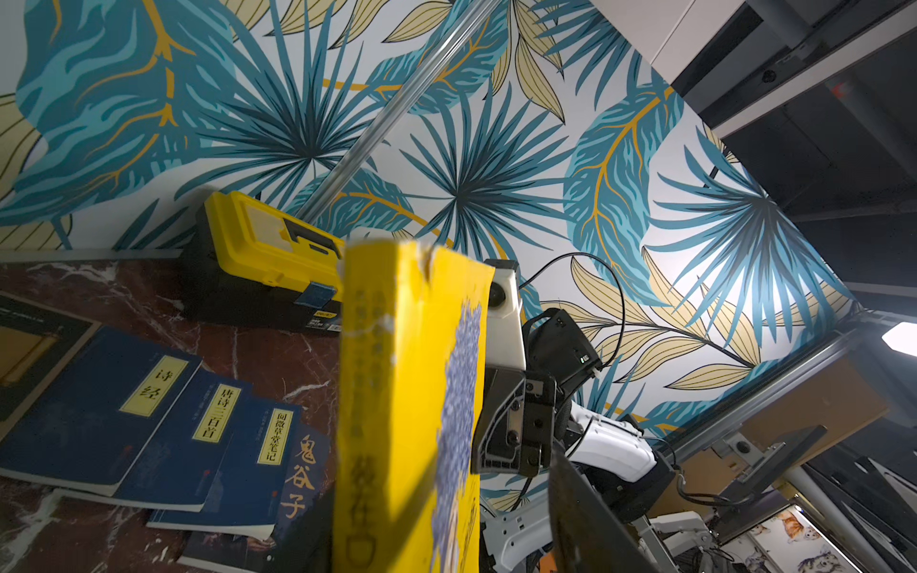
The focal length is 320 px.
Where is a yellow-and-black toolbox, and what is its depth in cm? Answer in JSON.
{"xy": [259, 261], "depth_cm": 52.8}
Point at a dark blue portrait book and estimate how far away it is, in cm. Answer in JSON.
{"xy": [243, 498], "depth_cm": 41.3}
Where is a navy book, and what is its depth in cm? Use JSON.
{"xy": [103, 444], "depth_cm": 35.3}
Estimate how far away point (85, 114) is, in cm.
39.0
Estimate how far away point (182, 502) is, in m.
0.369
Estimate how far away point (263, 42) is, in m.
0.479
